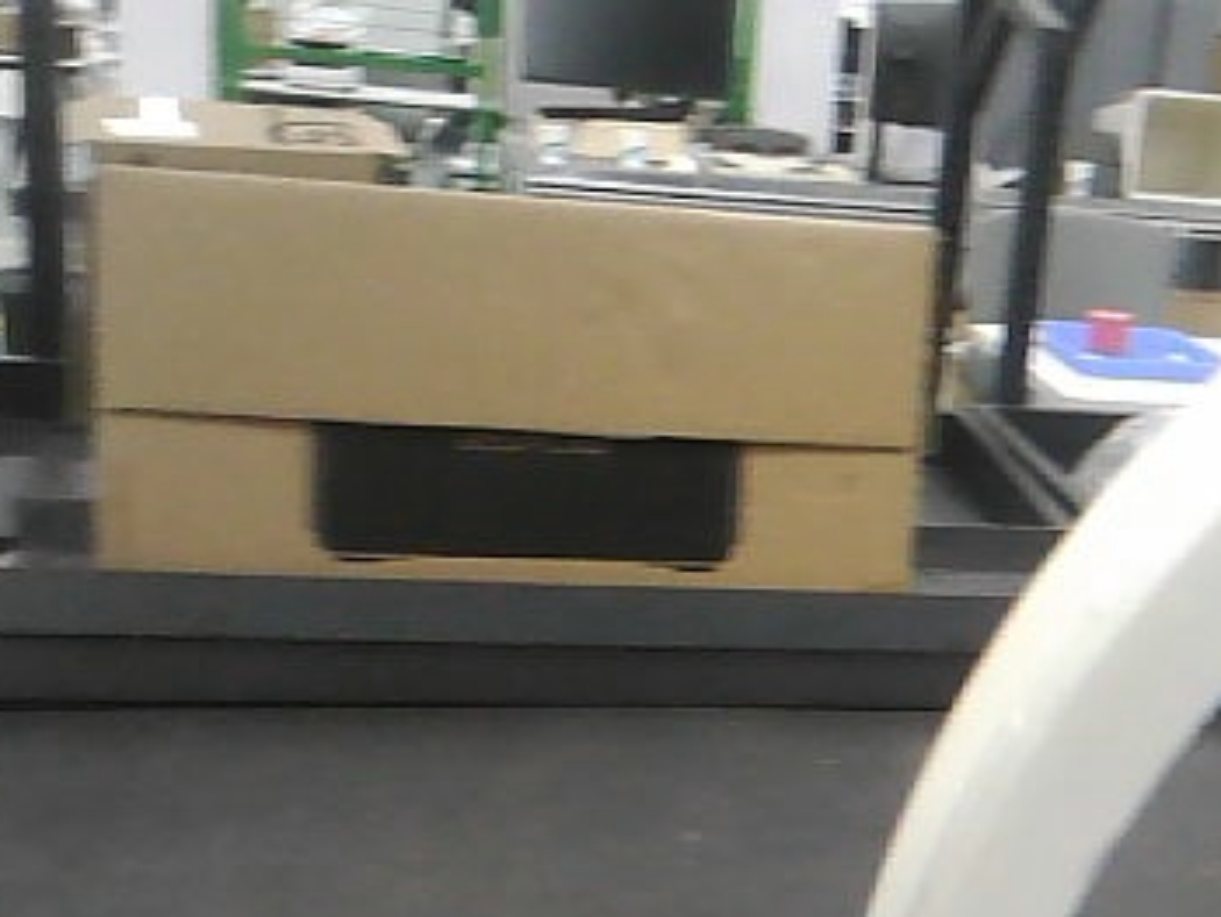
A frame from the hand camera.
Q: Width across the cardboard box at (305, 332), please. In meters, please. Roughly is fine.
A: 0.21 meters.
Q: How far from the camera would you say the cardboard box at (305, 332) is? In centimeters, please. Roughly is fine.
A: 94 centimeters.
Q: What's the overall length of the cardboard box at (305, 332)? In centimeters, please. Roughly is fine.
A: 45 centimeters.
